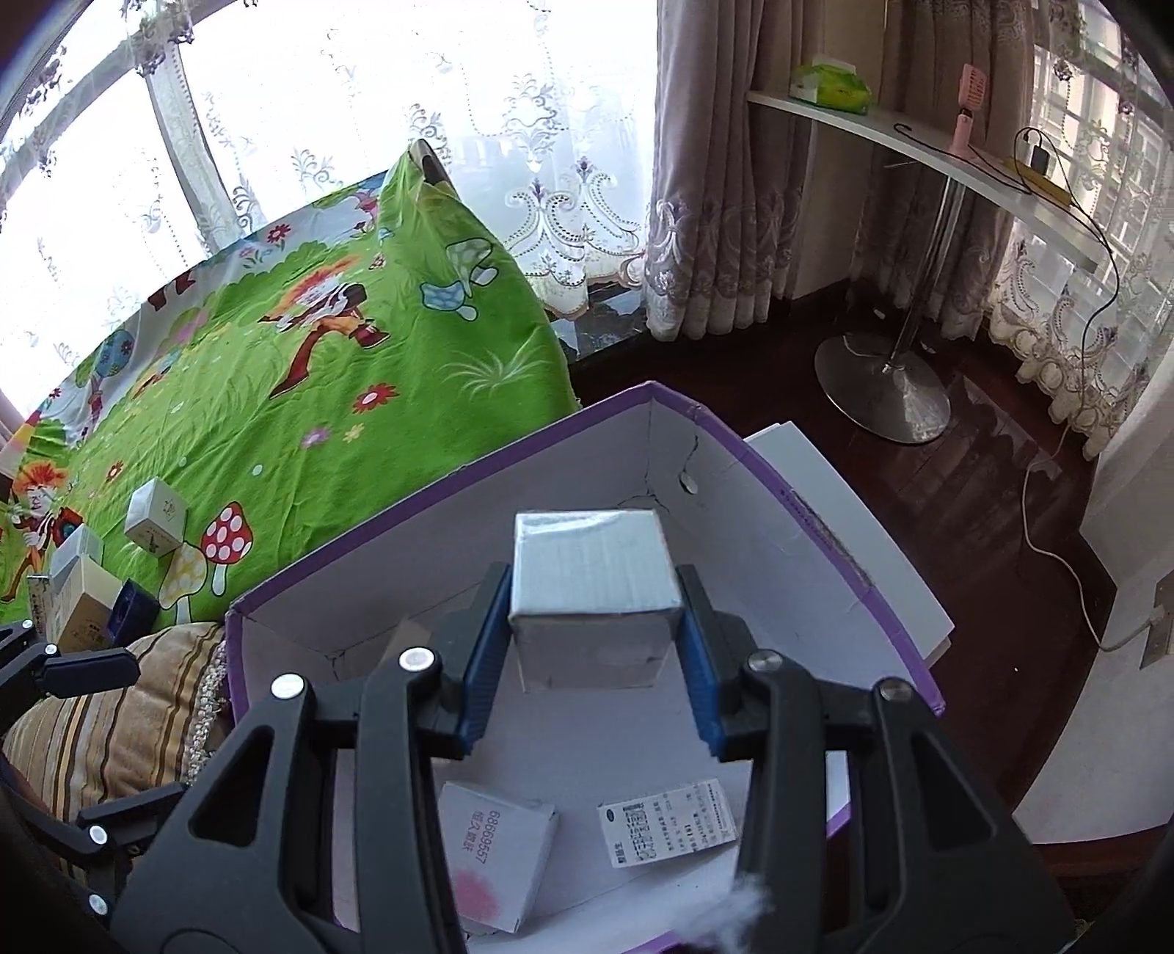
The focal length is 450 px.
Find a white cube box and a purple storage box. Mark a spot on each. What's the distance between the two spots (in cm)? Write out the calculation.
White cube box: at (596, 594), depth ≈ 9.9 cm
Purple storage box: at (768, 561), depth ≈ 24.3 cm
Offset across the image ≈ 10.5 cm
Depth offset = 24.3 − 9.9 = 14.4 cm
Total distance = √(offset across the image² + depth offset²) = √(10.5² + 14.4²) = 17.8 cm
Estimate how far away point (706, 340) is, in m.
1.186
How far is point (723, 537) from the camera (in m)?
0.279
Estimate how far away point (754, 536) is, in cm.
24.7
